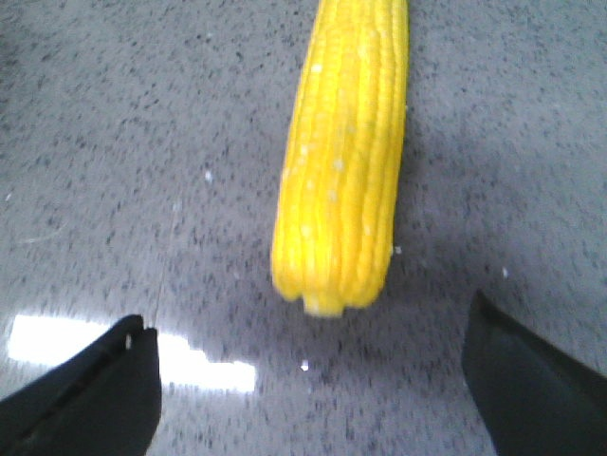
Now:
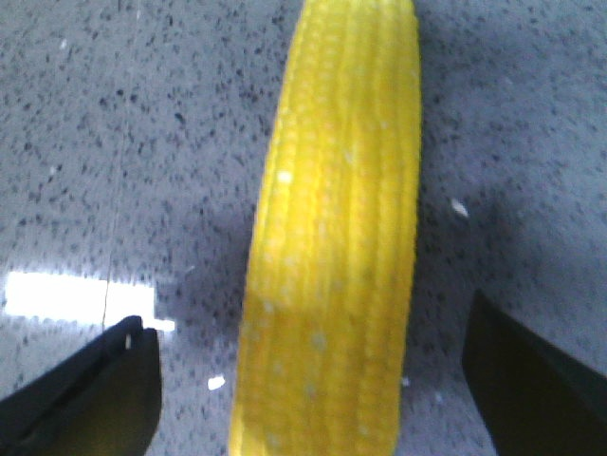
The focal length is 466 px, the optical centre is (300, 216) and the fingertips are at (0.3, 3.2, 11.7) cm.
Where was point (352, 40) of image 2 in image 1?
out of view
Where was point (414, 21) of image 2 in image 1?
out of view
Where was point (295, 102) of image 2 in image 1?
[324, 24]
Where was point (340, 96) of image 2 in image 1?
[354, 15]
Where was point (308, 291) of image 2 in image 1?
[330, 134]
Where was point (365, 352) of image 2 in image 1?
[368, 178]
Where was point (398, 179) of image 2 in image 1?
[392, 71]
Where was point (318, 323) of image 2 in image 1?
[337, 153]
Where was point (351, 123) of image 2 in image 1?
[361, 31]
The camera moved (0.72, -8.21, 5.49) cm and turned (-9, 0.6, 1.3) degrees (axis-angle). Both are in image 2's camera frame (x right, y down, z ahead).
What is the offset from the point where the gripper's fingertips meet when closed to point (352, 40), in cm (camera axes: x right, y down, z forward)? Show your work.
Match in image 1: out of view, so can't triangulate
Estimated depth ≈ 13.1 cm
Right of the camera = (x - centre x) × depth / focal length = (352 - 300) × 13.1 / 466 = 1.5 cm
Down from the camera = (y - centre y) × depth / focal length = (40 - 216) × 13.1 / 466 = -4.9 cm
Offset = (right, down, depth) - fingertips = (1.5, -4.9, 13.1) - (0.3, 3.2, 11.7) = (1.2, -8.1, 1.4) cm
Between the fingers? no
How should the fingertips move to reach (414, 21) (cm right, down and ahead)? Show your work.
Match in image 1: out of view, so can't triangulate
Estimated depth ≈ 14.0 cm
Right of the camera = (x - centre x) × depth / focal length = (414 - 300) × 14.0 / 466 = 3.4 cm
Down from the camera = (y - centre y) × depth / focal length = (21 - 216) × 14.0 / 466 = -5.9 cm
Offset = (right, down, depth) - fingertips = (3.4, -5.9, 14.0) - (0.3, 3.2, 11.7) = (3.1, -9.1, 2.3) cm
Between the fingers? no
